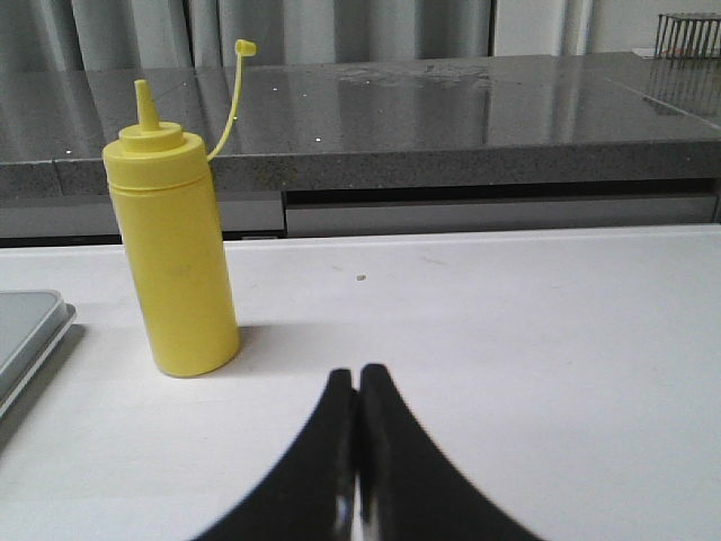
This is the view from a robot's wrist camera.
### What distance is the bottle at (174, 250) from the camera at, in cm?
35.0 cm.

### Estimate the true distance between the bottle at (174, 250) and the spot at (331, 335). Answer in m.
0.149 m.

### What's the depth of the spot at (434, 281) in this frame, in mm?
513 mm.

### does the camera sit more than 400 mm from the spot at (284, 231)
Yep.

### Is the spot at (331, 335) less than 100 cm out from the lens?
Yep.

